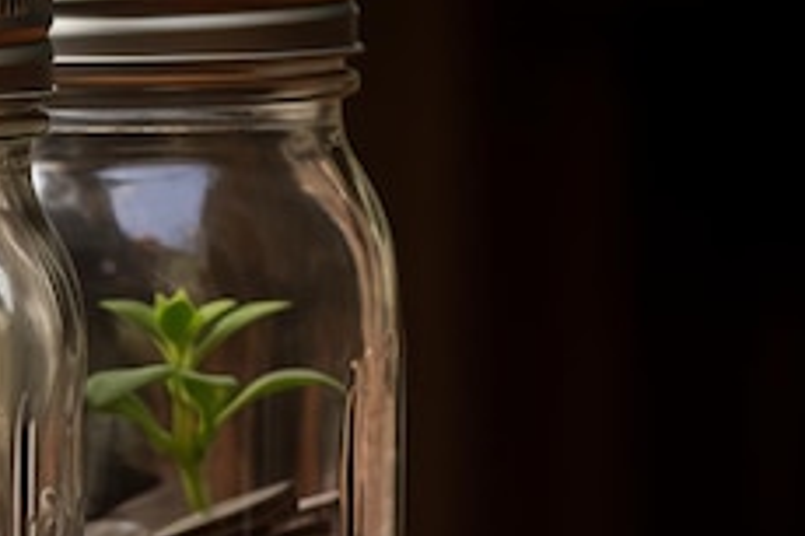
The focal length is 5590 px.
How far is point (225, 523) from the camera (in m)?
0.963
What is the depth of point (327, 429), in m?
0.973
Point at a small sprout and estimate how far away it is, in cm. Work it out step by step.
Position in the image: (190, 380)
Opposite edges: (148, 443), (250, 303)
Span in pixels = sqrt((250 - 148)^2 + (443 - 303)^2) = 173 px
Real span: about 3.0 cm
Distance from the camera = focal length * real span / span in pixels = 5590 * 3.0 / 173 = 96.9 cm
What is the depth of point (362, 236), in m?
0.977
